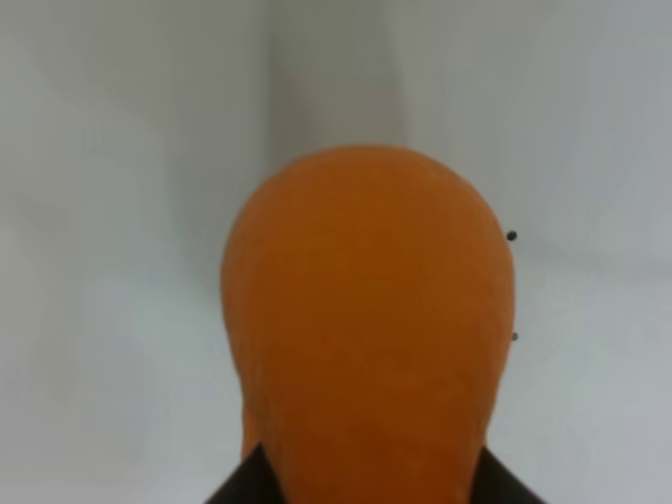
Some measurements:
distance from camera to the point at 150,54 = 148 mm
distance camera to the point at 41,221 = 167 mm
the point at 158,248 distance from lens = 168 mm
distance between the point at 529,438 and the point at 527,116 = 92 mm
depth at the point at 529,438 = 183 mm
